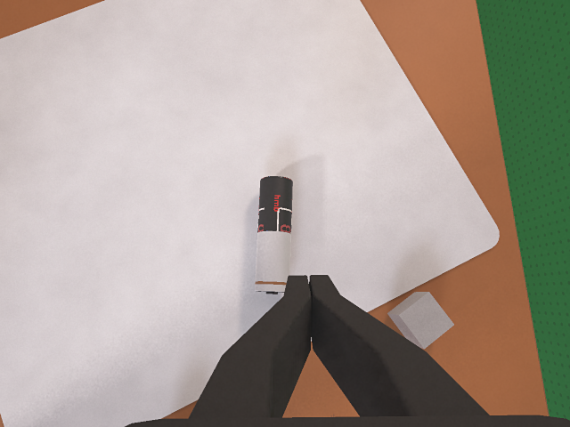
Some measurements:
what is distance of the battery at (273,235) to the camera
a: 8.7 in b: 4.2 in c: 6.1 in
a
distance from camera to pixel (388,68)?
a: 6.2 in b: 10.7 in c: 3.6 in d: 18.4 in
b
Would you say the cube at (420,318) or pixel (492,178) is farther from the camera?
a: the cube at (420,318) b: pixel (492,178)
b
